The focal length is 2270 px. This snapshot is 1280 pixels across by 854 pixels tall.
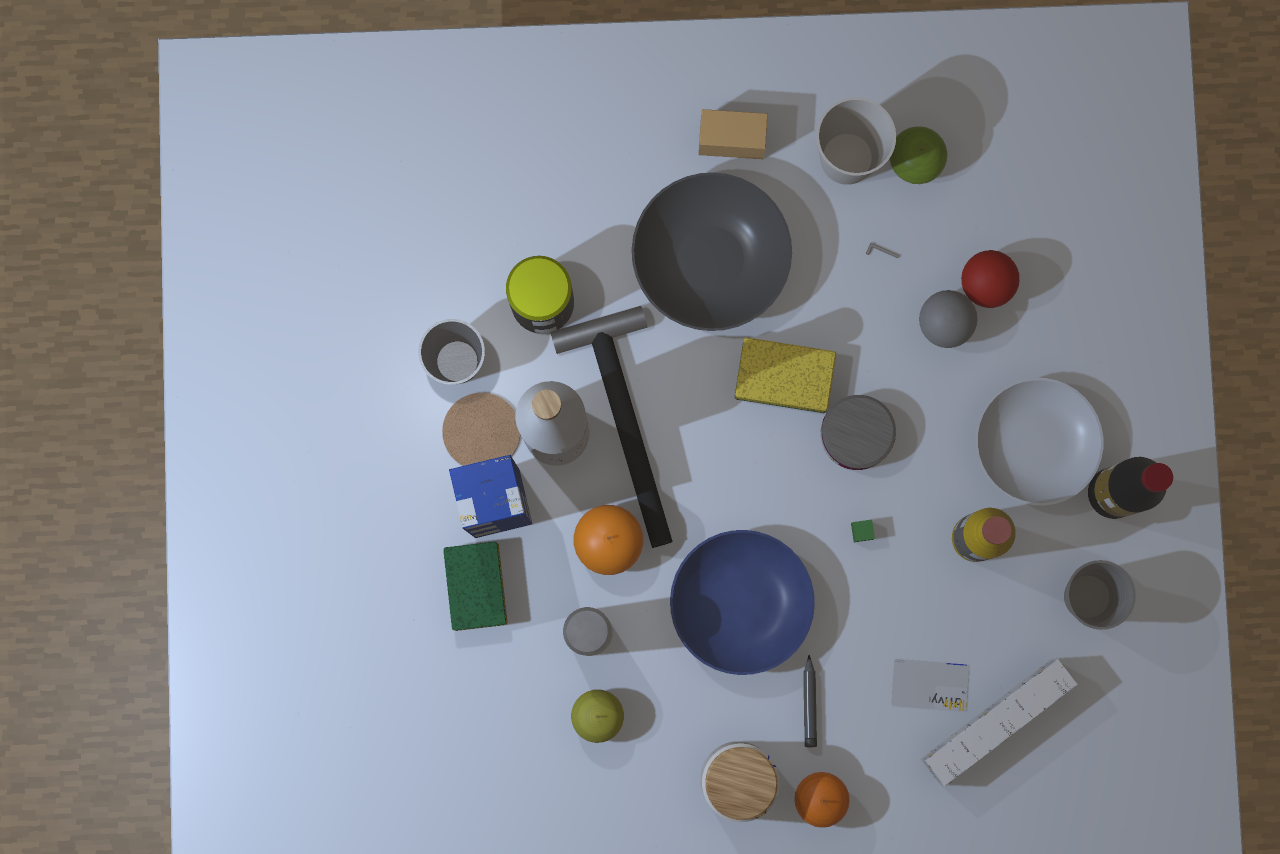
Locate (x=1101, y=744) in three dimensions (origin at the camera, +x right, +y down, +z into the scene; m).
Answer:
(0.529, 0.364, 2.600)

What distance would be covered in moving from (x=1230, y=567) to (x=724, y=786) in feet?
4.317

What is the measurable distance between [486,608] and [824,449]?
1.411ft

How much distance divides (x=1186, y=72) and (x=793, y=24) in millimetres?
467

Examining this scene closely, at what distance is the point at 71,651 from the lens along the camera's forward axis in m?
3.499

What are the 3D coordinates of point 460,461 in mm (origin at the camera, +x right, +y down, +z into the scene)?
(-208, 40, 2629)

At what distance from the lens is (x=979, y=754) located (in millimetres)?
2557

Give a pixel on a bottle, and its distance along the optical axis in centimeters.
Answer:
[553,423], 238.9 centimeters

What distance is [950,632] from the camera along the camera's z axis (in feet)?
8.574

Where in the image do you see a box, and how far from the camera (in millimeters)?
(999, 721), 2560 millimeters

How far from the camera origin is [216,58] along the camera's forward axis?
268.2 centimetres

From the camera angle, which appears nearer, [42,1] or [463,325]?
[463,325]

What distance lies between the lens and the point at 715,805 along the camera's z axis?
2.498m

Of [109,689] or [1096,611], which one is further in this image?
[109,689]

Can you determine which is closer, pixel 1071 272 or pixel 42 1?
pixel 1071 272

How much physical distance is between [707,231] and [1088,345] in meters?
0.464

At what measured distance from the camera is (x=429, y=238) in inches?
104.72

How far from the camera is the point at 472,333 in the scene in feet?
8.458

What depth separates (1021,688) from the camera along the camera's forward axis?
256.4 centimetres
